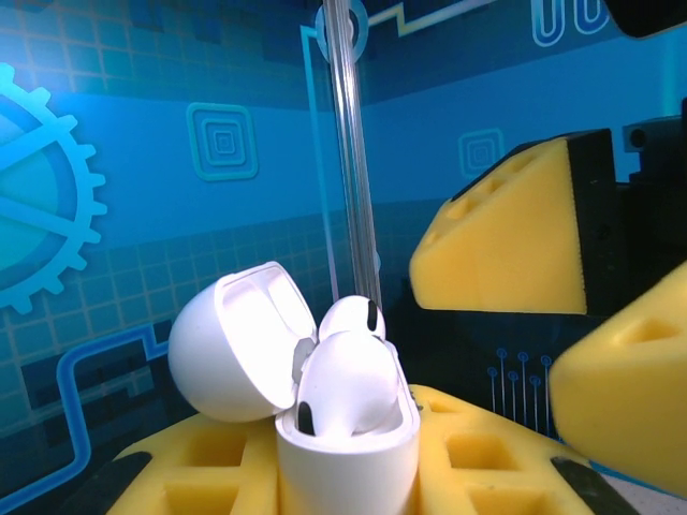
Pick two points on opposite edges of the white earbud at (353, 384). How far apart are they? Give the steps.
True span ≈ 1.4 cm
Opposite edges: (300, 384), (397, 384)
Apparent span = 397 - 300 = 97 px
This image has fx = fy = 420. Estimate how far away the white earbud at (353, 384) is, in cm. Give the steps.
Depth = focal length * true span / apparent span = 420 * 1.4 / 97 = 6.1 cm
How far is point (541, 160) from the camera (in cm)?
12.1
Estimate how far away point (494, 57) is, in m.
0.64
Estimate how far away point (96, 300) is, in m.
0.51
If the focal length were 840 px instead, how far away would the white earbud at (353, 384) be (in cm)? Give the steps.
Depth = focal length * true span / apparent span = 840 * 1.4 / 97 = 12.1 cm
